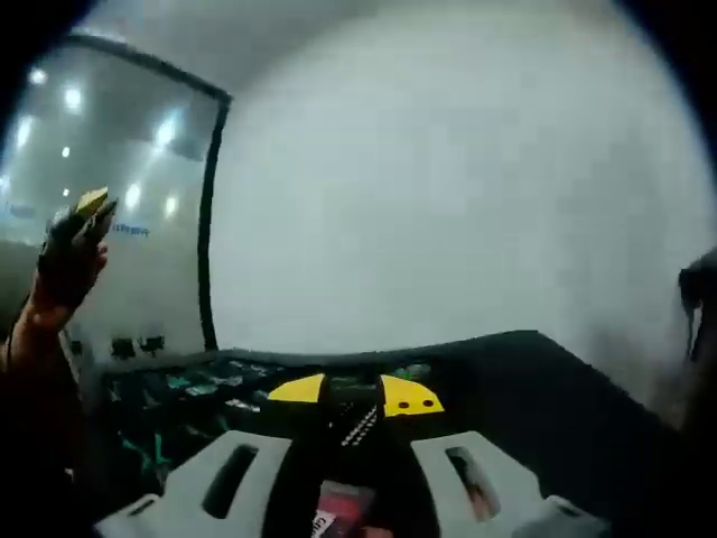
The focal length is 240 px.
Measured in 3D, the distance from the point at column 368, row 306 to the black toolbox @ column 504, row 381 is 466 mm.
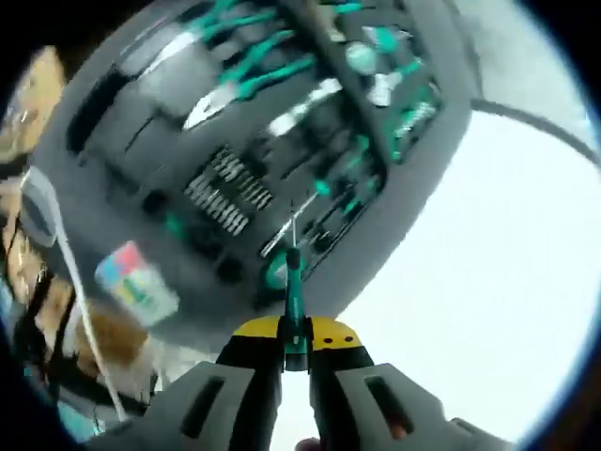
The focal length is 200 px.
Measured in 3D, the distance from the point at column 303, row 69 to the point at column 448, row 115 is 502 mm.
